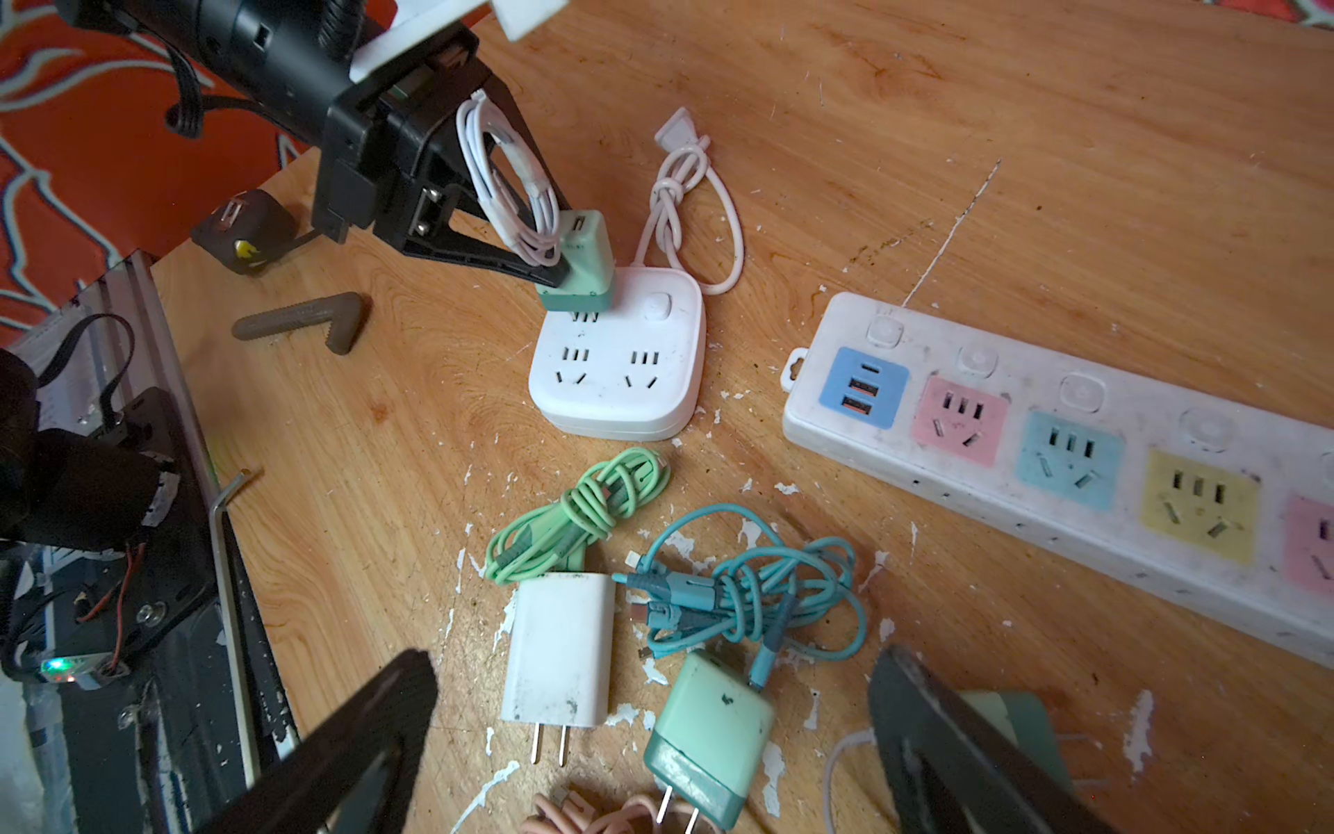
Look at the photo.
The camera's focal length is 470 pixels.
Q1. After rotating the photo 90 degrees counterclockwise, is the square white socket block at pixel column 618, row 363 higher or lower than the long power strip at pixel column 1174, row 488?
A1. lower

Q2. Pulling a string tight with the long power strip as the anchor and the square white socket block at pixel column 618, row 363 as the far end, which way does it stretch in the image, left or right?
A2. left

